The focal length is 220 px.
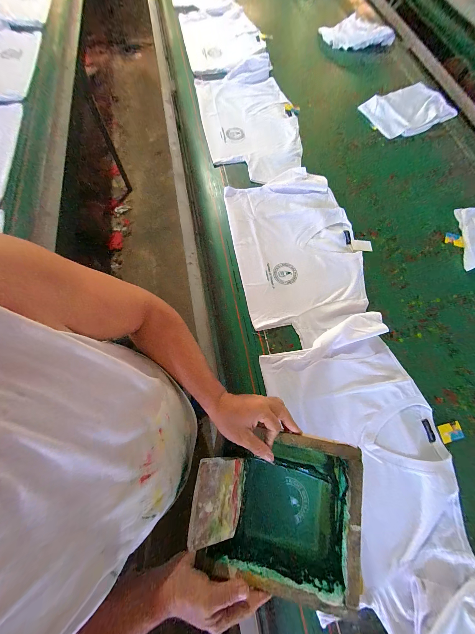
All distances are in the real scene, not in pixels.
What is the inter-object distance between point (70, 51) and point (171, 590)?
2085 mm

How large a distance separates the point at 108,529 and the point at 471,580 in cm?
70.1

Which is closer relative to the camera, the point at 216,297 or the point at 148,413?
the point at 148,413

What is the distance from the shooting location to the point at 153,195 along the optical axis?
1883 millimetres

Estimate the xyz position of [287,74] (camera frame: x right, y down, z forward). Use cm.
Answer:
(25.0, -121.7, 108.8)

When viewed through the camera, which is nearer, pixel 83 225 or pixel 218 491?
pixel 218 491

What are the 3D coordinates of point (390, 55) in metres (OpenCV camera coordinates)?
(0.726, -1.236, 1.023)

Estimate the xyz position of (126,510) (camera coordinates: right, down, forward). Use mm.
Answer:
(-147, 256, 286)

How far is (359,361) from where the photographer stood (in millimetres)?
574

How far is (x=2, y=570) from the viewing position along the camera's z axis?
0.16 m

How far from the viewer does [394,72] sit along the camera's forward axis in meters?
0.97

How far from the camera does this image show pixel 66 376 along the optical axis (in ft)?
0.68

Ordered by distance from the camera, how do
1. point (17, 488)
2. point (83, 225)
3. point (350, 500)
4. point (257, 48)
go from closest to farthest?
point (17, 488), point (350, 500), point (257, 48), point (83, 225)

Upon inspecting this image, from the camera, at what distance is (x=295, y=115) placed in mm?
906

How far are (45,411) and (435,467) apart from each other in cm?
73.9

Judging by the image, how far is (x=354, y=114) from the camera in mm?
935

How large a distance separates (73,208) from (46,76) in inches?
36.60

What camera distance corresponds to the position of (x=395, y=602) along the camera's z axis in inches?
16.84

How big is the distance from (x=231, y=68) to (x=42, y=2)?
3.590 feet

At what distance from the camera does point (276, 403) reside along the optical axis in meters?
0.41

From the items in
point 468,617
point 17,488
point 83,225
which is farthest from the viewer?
point 83,225

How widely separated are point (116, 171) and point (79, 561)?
7.761 feet

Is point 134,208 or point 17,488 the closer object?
point 17,488
